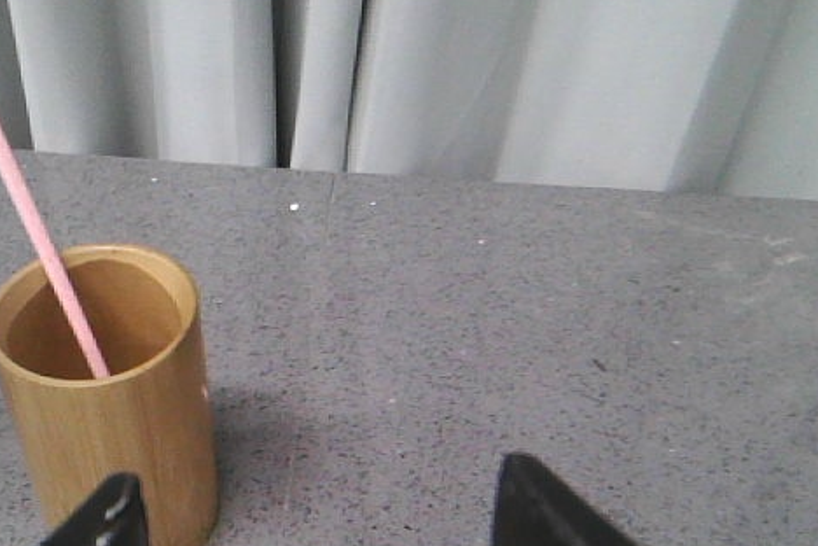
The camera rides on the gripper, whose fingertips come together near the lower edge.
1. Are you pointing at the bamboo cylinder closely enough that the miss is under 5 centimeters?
no
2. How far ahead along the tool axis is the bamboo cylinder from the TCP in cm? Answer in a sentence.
The remaining forward travel before the fingers are even with the bamboo cylinder is 17.8 centimeters.
